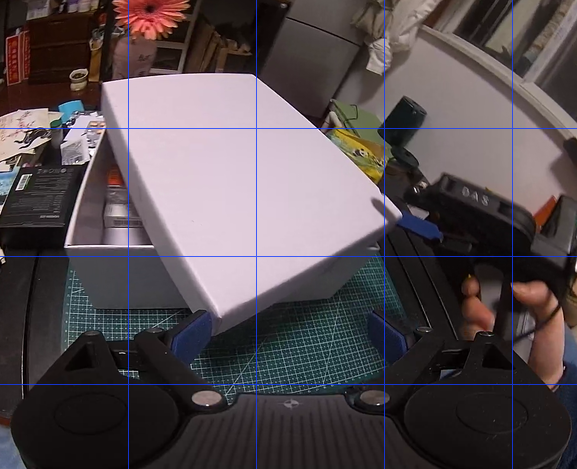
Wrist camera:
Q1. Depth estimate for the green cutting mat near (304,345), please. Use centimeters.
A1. 31.0

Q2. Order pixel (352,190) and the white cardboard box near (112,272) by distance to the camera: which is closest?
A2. white cardboard box near (112,272)

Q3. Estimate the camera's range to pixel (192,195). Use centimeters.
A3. 19.1

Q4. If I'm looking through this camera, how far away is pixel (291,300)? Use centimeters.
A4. 33.4

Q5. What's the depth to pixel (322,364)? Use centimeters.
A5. 30.2

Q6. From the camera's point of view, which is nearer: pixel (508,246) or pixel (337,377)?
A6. pixel (508,246)

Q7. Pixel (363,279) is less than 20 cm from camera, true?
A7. No.

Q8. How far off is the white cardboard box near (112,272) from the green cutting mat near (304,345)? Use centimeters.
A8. 21.9

